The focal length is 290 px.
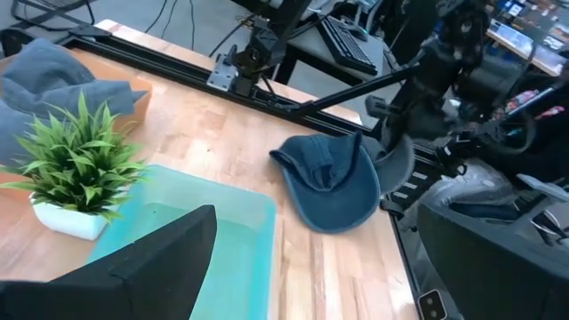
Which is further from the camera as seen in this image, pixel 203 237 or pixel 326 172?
pixel 326 172

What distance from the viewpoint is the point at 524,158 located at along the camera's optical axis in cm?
104.9

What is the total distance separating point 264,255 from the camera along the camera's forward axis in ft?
1.25

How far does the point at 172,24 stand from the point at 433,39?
119.55 inches

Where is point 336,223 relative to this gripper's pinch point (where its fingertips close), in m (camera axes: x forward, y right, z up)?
(0.406, 0.079, -0.090)

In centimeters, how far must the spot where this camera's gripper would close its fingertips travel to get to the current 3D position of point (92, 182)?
26.1

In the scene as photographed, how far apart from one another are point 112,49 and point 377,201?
64.7 cm

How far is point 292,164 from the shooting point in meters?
0.56

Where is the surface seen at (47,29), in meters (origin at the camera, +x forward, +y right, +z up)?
(2.080, -1.747, 0.972)

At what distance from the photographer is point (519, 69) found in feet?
1.36

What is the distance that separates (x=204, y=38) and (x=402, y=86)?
8.597ft

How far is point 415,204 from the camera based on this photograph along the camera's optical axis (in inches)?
35.81

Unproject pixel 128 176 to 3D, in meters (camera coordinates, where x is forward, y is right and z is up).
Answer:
(0.300, -0.166, -0.014)

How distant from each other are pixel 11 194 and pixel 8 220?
0.108 ft

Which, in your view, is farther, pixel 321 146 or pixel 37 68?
pixel 321 146

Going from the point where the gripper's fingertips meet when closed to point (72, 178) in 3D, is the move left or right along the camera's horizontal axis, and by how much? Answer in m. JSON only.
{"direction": "left", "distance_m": 0.212}

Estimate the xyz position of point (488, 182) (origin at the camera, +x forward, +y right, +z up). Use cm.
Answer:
(140.8, 99.7, -9.8)

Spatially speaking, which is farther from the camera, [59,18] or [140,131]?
[59,18]

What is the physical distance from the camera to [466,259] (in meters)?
0.08

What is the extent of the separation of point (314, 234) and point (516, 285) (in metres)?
0.44

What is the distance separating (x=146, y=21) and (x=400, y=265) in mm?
3070

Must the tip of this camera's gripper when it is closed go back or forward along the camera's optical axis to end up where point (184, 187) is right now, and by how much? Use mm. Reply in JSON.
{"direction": "forward", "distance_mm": 293}

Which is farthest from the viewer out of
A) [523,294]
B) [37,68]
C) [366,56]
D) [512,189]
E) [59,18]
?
[59,18]

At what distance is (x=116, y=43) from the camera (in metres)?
0.66

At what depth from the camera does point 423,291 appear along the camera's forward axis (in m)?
0.48

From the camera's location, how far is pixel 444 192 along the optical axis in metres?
1.48

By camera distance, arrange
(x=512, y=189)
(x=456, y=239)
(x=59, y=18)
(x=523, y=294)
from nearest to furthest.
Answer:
(x=523, y=294)
(x=456, y=239)
(x=512, y=189)
(x=59, y=18)
